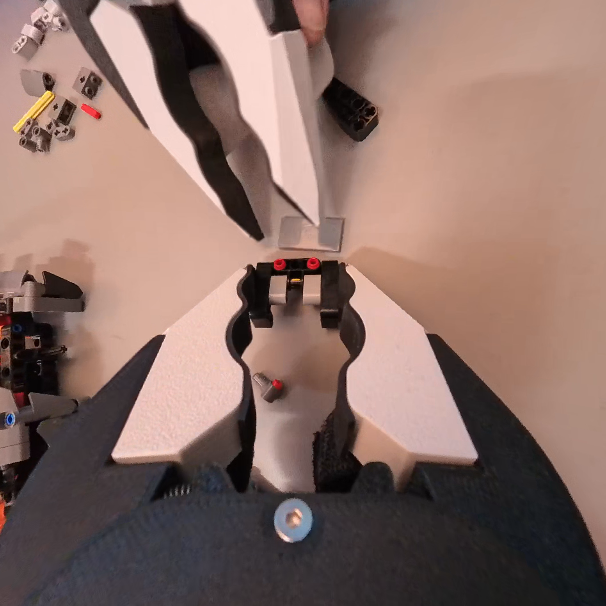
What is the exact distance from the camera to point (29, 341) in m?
0.187

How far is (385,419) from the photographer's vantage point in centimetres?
6.9

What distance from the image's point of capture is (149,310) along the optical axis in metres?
0.181

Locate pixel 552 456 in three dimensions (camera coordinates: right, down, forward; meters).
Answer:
(0.097, 0.060, 0.125)

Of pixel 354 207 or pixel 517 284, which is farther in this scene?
pixel 354 207

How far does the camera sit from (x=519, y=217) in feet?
0.446

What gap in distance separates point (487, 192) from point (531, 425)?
0.099 metres

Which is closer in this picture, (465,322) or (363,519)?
(363,519)

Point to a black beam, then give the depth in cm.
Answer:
(351, 113), 15.3 cm

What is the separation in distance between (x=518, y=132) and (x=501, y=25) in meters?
0.052

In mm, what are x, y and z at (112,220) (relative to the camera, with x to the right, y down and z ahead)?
(-120, -52, 195)

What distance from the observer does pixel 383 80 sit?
0.515 ft

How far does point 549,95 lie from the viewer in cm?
13.7

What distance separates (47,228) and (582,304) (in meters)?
0.300

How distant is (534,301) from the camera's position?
132mm

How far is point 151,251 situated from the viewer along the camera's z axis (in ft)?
0.606

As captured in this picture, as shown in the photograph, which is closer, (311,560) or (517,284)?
(311,560)

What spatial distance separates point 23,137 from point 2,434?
195 millimetres

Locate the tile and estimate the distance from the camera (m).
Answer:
(331, 233), 0.156 m
